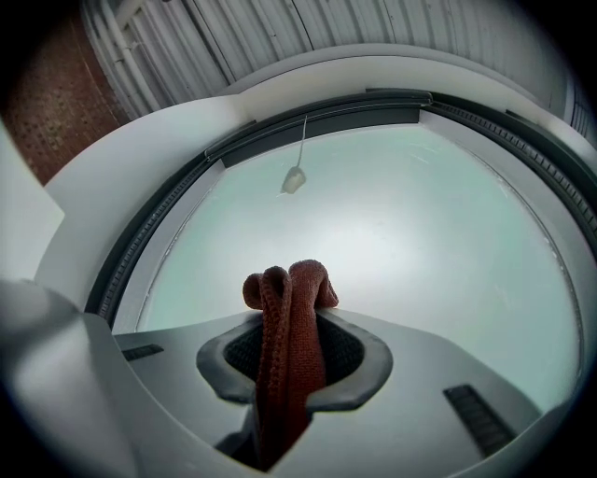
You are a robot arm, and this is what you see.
The camera's distance to the spot at pixel [363, 304] comes out to 4 in.
Of the reddish-brown knitted cloth seen at [291, 285] and the spot at pixel [263, 166], the shallower in depth is the reddish-brown knitted cloth seen at [291, 285].
Between the spot at pixel [354, 161] and the spot at pixel [284, 159], the one that lies farther from the camera is the spot at pixel [284, 159].
The camera sees the spot at pixel [187, 136] at a depth of 17 in.
